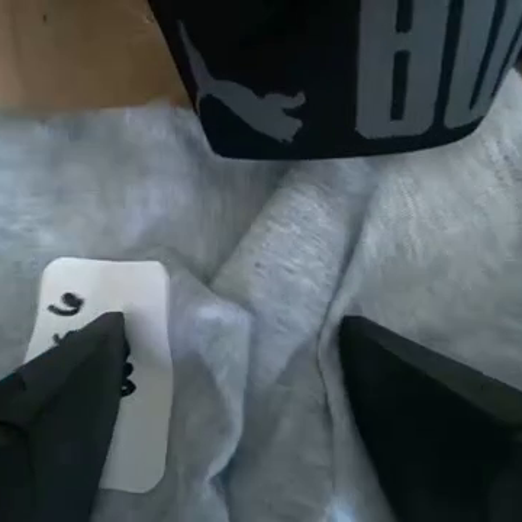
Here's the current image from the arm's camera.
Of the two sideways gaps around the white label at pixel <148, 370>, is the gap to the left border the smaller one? yes
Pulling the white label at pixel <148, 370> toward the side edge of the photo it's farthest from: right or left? right
